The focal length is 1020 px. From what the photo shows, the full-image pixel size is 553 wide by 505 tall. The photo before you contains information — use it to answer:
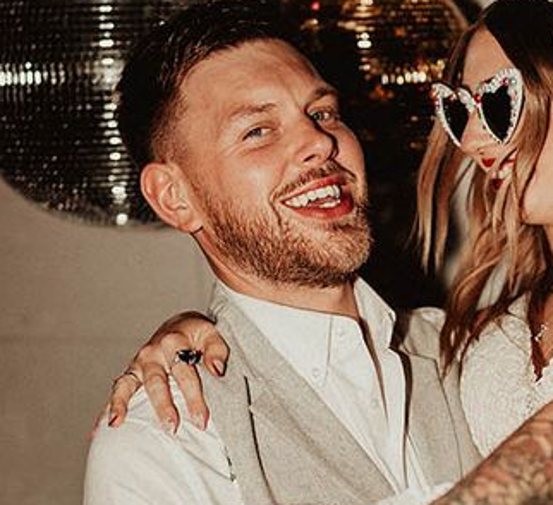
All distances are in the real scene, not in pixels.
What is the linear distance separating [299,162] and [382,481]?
645 millimetres

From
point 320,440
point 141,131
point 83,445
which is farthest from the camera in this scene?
point 83,445

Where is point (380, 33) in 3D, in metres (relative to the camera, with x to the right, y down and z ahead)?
(0.24, -0.52, 2.39)

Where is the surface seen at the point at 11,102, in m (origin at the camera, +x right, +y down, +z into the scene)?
(-0.60, -0.35, 2.40)

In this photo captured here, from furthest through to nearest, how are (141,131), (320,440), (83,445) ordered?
1. (83,445)
2. (141,131)
3. (320,440)

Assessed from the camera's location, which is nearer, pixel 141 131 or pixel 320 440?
pixel 320 440

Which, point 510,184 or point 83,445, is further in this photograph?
point 83,445

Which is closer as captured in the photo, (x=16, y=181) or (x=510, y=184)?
(x=510, y=184)

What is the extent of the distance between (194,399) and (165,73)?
0.73 meters

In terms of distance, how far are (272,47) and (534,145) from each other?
0.62m

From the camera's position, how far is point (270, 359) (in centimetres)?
194

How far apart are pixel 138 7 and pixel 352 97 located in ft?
1.76

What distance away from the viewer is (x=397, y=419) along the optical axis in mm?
2044

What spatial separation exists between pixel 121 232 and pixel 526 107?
2004 millimetres

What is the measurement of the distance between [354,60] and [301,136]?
0.38m

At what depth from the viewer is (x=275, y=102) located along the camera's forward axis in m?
2.14

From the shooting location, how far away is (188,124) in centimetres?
219

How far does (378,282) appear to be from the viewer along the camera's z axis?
3146mm

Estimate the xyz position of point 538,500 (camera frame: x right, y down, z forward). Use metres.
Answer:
(0.28, 0.27, 1.12)

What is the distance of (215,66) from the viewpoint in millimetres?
2194

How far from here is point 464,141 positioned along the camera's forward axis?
205 cm

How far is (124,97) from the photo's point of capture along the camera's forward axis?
2.28 meters

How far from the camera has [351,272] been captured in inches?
81.8
